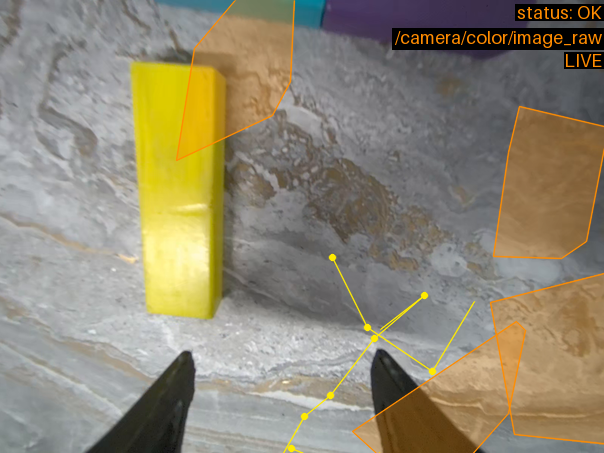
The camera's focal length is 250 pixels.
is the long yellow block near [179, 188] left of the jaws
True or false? true
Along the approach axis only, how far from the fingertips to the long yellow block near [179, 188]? 0.026 metres
